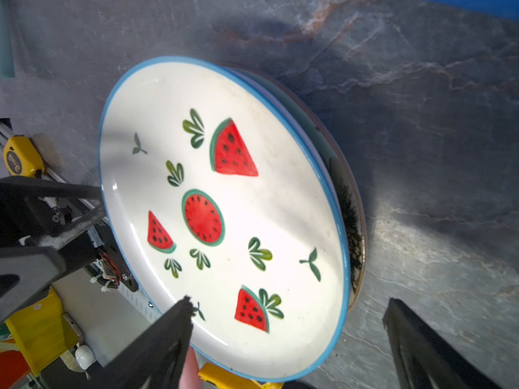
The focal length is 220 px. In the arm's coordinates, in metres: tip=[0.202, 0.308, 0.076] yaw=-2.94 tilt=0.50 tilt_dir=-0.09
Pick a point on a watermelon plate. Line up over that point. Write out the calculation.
Watermelon plate: pixel (223, 208)
Spot straight below the gripper: (309, 273)
Error right in the picture ≈ -0.065 m
Error up in the picture ≈ 0.018 m
Picture right, in the arm's axes = (cos(yaw), sin(yaw)) = (cos(-2.94), sin(-2.94)) = (-0.980, -0.200)
Picture up, in the arm's axes = (-sin(yaw), cos(yaw)) = (0.200, -0.980)
Move = error right · picture right + error up · picture up = -0.065 · (-0.980, -0.200) + 0.018 · (0.200, -0.980) = (0.067, -0.005) m
Goal = tip + move = (0.202, 0.308) + (0.067, -0.005) = (0.269, 0.303) m
Distance to move = √(0.067² + (-0.005)²) = 0.067 m
Lined up before moving (within 0.02 m)? 0.067 ≥ 0.02, so no
